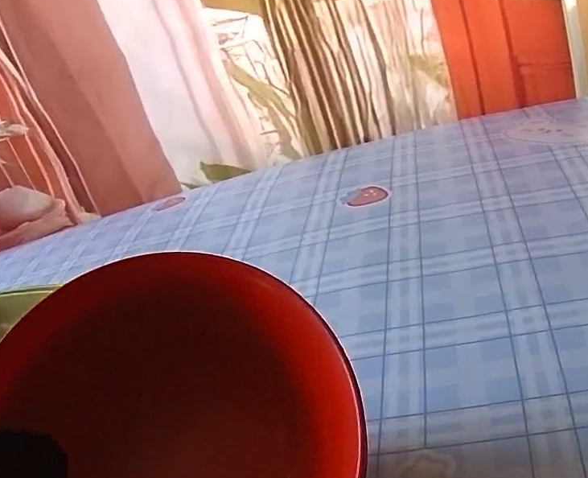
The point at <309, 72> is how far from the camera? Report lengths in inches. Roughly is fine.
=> 21 inches
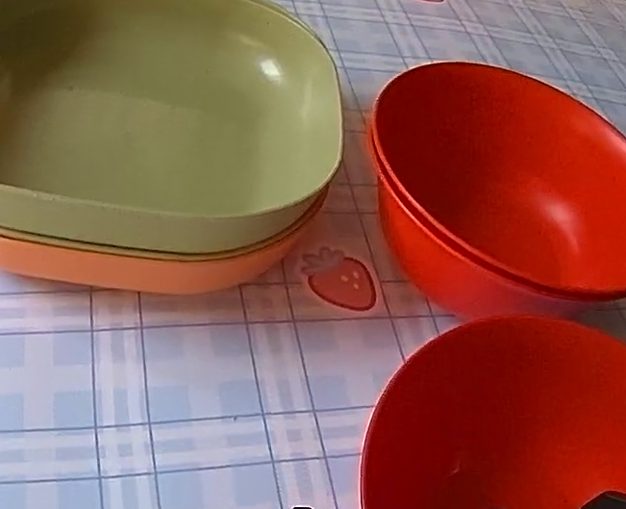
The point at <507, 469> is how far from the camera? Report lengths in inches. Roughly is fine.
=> 8 inches
